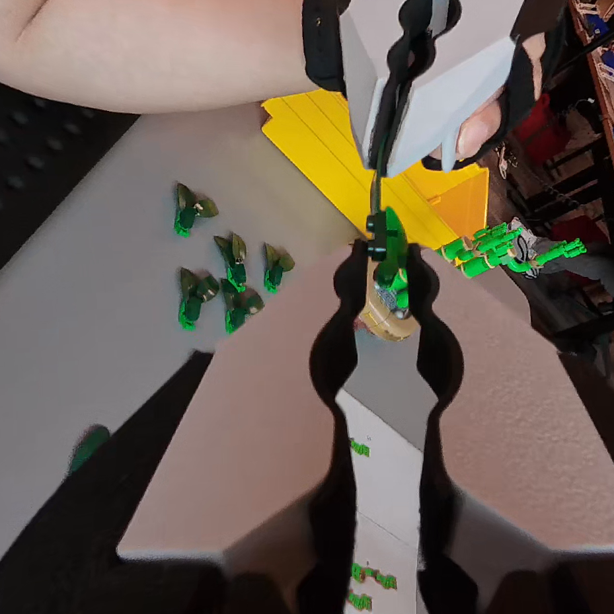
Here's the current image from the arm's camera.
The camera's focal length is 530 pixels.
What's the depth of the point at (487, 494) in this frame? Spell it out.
sixty-eight millimetres

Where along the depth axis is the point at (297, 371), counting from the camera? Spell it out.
ninety-three millimetres

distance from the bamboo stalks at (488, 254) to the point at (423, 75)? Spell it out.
three hundred thirty-seven millimetres

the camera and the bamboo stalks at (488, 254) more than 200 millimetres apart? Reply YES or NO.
YES

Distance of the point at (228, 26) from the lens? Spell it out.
three hundred twenty-four millimetres

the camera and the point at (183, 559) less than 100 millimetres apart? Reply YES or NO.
YES

